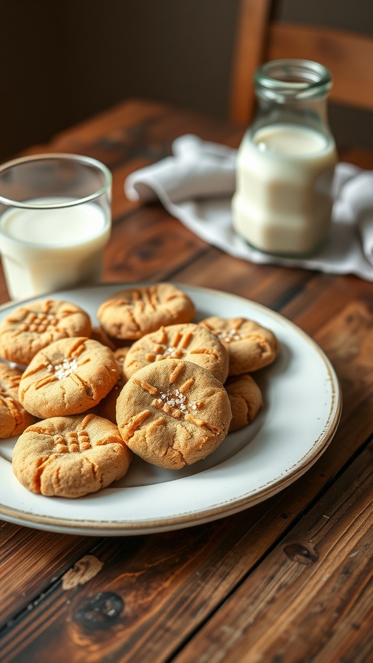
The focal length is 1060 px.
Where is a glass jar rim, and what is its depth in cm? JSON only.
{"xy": [292, 79], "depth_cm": 76.3}
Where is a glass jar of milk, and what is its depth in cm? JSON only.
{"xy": [287, 162], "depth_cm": 73.9}
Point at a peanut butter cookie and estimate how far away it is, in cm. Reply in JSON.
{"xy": [70, 456], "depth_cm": 55.4}
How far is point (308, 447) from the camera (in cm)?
57.4
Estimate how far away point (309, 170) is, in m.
0.739
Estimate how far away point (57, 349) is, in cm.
60.8
